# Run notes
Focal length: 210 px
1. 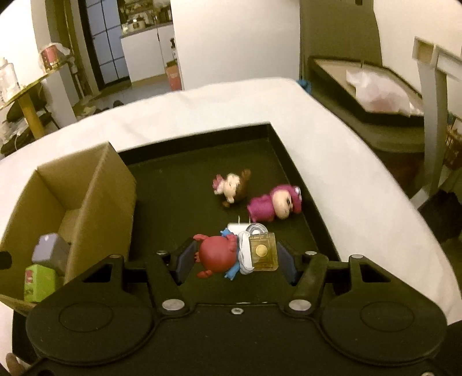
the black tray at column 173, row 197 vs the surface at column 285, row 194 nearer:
the surface at column 285, row 194
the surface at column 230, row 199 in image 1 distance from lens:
25 centimetres
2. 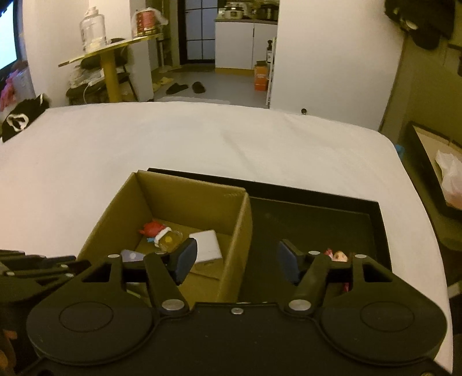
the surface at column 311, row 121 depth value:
57 centimetres
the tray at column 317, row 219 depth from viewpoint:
32 centimetres
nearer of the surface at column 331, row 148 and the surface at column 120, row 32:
the surface at column 331, row 148
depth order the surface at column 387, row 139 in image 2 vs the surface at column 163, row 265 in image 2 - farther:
the surface at column 387, row 139 in image 2
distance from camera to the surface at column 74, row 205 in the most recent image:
33 centimetres
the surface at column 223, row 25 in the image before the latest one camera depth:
111 centimetres
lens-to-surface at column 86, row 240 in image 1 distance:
14 centimetres
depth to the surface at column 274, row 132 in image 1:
31 centimetres
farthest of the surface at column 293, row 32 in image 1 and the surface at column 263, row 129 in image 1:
the surface at column 293, row 32 in image 1
